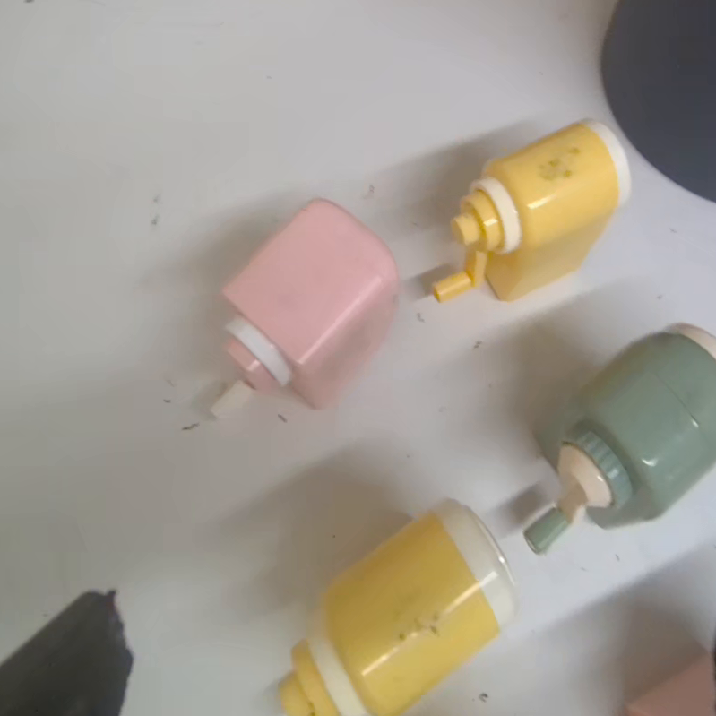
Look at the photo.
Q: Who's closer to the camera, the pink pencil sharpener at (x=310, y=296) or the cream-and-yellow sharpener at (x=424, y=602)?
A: The cream-and-yellow sharpener.
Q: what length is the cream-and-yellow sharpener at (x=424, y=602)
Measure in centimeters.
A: Approx. 8.7 cm.
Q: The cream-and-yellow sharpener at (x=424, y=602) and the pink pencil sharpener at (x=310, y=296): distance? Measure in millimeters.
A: Approx. 114 mm.
